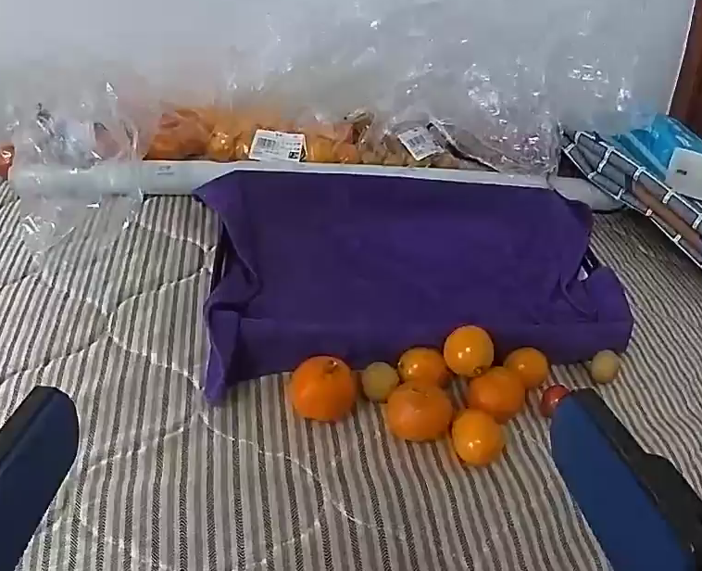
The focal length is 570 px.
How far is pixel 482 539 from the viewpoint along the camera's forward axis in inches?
12.06

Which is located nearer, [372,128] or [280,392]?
[280,392]

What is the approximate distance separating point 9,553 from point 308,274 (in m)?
0.399

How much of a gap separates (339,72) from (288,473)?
17.97 inches

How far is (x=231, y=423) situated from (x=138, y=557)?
11.0 centimetres

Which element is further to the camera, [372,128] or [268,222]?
[372,128]

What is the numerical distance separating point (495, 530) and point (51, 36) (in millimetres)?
670

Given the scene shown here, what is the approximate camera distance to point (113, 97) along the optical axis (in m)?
0.445

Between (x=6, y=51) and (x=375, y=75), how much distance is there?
0.454m

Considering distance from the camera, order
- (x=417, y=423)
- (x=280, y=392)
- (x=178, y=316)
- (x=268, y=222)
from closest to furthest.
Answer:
(x=417, y=423) → (x=280, y=392) → (x=178, y=316) → (x=268, y=222)

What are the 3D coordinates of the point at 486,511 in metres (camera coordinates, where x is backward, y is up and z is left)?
(-0.322, -0.139, -0.083)

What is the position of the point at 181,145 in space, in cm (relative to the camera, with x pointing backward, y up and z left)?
(-58.7, 15.1, 18.5)

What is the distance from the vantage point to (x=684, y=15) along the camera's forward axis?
26.82 inches

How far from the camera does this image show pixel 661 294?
503 millimetres

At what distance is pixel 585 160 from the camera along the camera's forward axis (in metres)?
0.600

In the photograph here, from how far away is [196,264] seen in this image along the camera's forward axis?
0.474 m

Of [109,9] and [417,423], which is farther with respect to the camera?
[109,9]

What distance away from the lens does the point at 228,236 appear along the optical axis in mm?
465

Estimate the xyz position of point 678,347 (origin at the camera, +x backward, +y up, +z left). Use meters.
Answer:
(-0.447, -0.061, -0.293)

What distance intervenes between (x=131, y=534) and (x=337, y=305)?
23.3cm

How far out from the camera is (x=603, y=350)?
1.351ft

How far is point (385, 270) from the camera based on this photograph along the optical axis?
18.90 inches

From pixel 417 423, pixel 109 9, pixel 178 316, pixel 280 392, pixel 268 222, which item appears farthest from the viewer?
pixel 109 9
